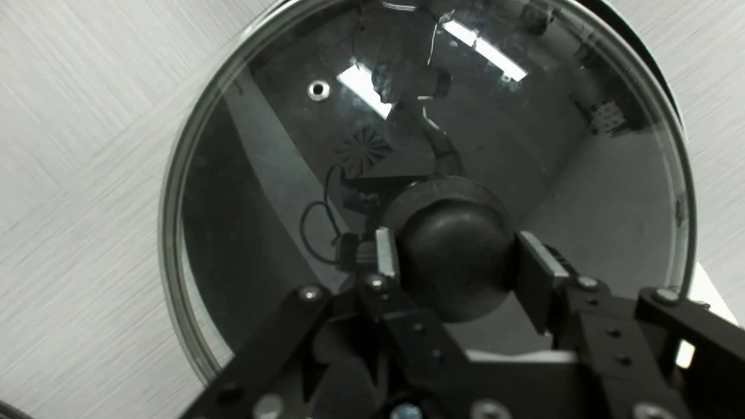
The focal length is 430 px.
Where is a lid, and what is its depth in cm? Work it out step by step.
Position in the image: (371, 95)
Edges: (163, 206), (674, 108)
Span in the image = √((674 − 163)² + (206 − 108)²) = 520 px
Physical span ≈ 25.3 cm
Depth = focal length × physical span / span in the image = 430 × 25.3 / 520 = 20.9 cm
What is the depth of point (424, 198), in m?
0.174
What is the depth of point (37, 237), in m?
0.311
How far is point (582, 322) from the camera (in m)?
0.100
